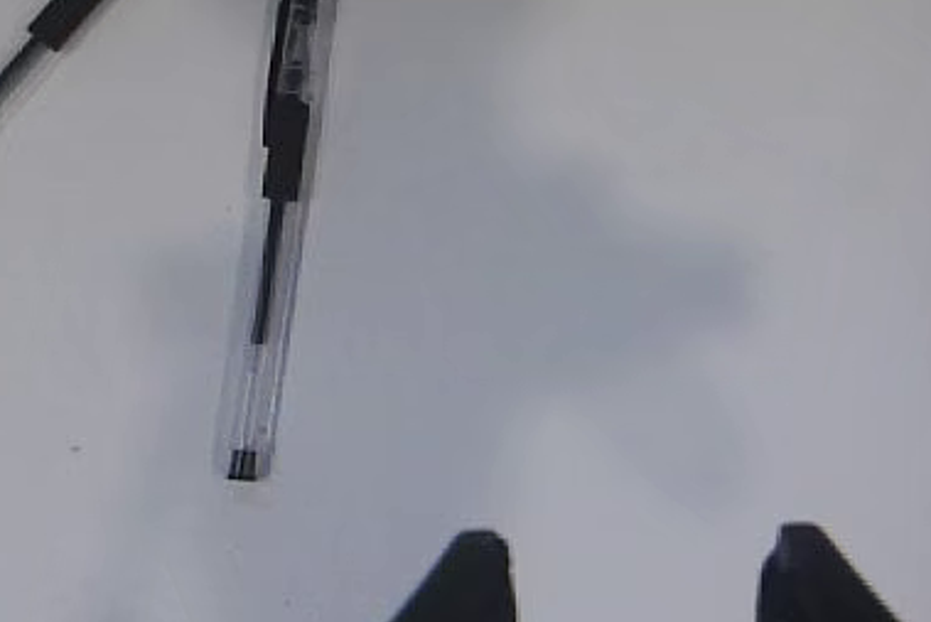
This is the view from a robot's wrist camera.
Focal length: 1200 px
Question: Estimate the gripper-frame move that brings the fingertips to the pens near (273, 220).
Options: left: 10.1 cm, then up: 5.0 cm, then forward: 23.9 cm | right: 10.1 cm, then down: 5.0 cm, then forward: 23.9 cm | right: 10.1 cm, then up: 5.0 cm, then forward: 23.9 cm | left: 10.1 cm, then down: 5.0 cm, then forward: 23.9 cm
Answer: left: 10.1 cm, then down: 5.0 cm, then forward: 23.9 cm

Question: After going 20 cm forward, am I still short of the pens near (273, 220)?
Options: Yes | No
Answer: Yes

